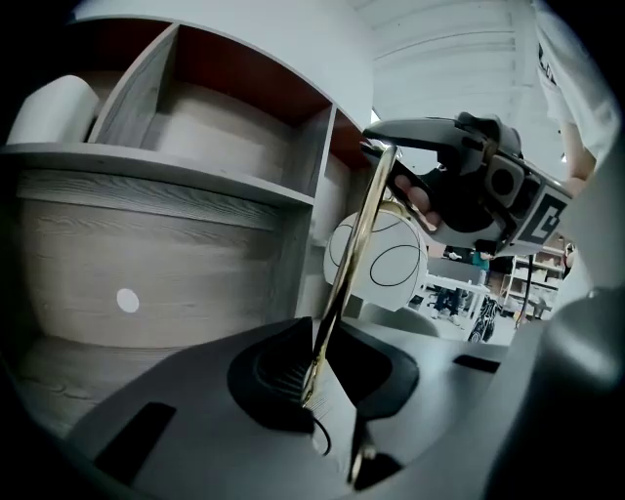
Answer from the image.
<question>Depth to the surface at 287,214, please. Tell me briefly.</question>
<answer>Somewhere near 0.307 metres.</answer>
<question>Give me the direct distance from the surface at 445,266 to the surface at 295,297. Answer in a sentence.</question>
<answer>It comes to 2.198 metres.</answer>
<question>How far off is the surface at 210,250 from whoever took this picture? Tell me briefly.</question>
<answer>0.260 metres.</answer>
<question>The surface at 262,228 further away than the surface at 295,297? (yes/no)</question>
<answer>Yes.</answer>
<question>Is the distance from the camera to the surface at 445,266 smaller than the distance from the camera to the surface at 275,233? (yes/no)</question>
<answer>No.</answer>
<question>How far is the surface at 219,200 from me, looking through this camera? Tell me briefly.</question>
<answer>0.246 metres.</answer>
